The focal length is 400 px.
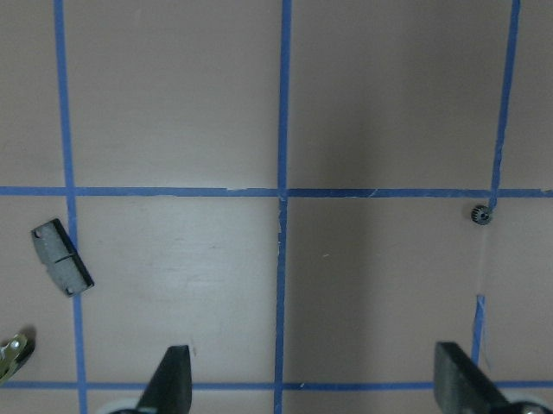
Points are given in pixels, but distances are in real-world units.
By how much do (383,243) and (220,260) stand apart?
191 mm

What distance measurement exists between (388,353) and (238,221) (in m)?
0.25

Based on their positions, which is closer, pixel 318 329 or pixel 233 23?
pixel 233 23

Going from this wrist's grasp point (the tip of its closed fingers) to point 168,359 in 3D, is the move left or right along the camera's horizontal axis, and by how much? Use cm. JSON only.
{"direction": "left", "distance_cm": 4.9}

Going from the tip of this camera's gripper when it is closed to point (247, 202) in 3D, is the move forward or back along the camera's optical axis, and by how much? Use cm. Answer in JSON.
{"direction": "forward", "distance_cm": 29.8}

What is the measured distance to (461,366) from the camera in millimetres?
125

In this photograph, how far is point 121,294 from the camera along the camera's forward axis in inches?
18.71

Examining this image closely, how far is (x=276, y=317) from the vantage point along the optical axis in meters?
0.48

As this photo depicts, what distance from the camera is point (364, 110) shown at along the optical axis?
1.451 ft

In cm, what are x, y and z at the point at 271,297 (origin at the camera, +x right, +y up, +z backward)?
(-0.8, -10.7, -47.8)

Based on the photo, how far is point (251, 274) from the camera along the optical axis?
47.3 centimetres

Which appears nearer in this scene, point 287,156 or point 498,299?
point 287,156

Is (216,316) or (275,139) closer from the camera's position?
(275,139)

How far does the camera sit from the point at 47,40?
0.43 metres

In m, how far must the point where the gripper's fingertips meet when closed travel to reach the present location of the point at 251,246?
0.31

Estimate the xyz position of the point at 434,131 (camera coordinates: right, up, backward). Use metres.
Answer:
(0.173, 0.086, -0.447)

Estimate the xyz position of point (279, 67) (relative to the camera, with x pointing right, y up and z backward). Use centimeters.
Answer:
(0.1, 15.3, -43.4)

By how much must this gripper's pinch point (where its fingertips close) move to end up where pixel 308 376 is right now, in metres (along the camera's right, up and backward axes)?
(0.024, -0.150, -0.335)

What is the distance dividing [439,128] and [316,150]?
5.46 inches

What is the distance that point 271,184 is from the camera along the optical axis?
45.5 cm

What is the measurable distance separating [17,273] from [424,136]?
0.50 m

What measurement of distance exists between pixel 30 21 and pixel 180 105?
0.585 ft

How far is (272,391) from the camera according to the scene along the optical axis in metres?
0.50

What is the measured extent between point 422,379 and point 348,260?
18.3 cm

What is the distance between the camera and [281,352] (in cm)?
49.0
